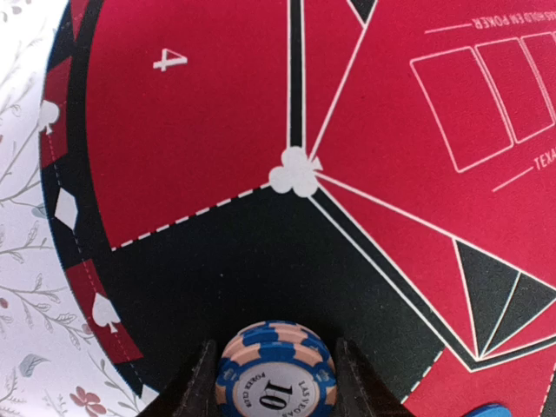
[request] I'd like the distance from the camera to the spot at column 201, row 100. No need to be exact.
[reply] The camera is 4 inches from the spot at column 201, row 100.
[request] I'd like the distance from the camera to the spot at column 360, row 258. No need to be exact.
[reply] The camera is 4 inches from the spot at column 360, row 258.
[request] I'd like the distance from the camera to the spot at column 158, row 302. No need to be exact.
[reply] The camera is 4 inches from the spot at column 158, row 302.
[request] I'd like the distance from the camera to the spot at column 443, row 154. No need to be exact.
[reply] The camera is 4 inches from the spot at column 443, row 154.
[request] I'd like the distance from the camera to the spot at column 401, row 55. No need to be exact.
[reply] The camera is 4 inches from the spot at column 401, row 55.
